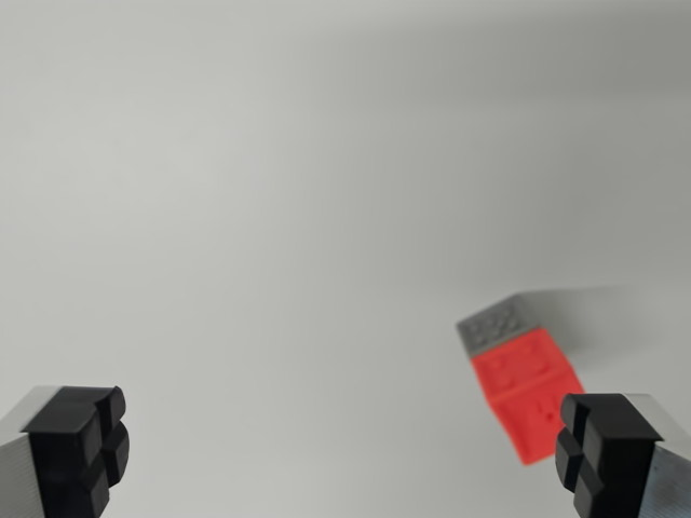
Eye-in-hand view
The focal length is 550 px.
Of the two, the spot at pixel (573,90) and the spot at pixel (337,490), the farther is the spot at pixel (337,490).
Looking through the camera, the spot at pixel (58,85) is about 38 cm away.
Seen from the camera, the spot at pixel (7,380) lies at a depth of 46 cm.
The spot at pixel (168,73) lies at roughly 38 cm from the camera.
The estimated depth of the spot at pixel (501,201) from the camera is 40 cm.
